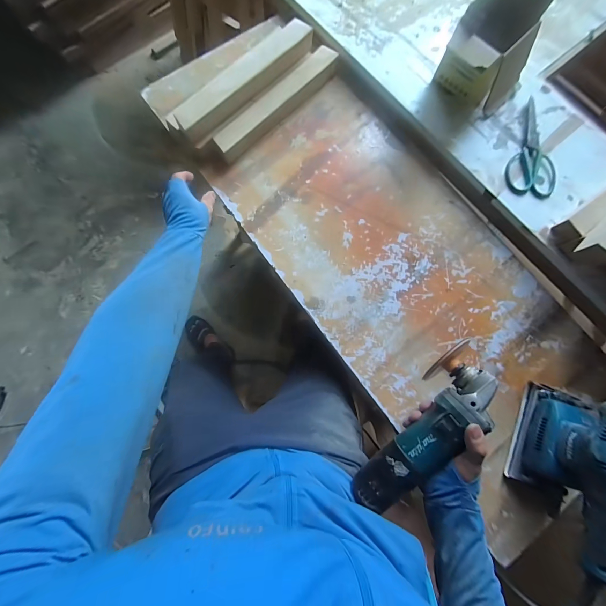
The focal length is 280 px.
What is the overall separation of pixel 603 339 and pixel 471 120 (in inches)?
21.58

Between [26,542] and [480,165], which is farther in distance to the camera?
[480,165]

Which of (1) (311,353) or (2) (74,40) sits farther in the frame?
(2) (74,40)

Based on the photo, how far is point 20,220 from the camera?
1.352 meters

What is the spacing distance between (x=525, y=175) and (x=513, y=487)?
2.041 feet

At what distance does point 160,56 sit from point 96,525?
2189mm

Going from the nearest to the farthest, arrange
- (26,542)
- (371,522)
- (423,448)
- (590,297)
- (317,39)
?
(26,542) < (371,522) < (423,448) < (590,297) < (317,39)

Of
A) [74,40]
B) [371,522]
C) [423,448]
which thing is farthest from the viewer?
[74,40]

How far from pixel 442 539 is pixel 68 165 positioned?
2.004 m

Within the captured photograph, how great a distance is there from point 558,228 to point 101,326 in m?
0.791

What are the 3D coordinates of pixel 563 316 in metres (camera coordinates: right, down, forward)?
(0.546, 0.029, 0.585)

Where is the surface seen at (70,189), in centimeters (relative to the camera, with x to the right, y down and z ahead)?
(-116.6, -57.0, 140.2)

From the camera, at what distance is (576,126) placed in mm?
620

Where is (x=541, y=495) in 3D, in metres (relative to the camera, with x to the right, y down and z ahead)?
(0.411, 0.331, 0.481)

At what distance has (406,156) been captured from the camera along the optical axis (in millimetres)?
651

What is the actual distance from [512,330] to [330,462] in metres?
0.451

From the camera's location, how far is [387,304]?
58.0cm

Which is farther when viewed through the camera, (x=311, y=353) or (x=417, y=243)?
(x=311, y=353)

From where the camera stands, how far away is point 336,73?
0.667m

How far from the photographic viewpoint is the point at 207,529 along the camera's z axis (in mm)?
218

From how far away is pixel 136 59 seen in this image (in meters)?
1.500

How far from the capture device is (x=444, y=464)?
1.277ft

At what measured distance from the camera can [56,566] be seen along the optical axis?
16.6 cm
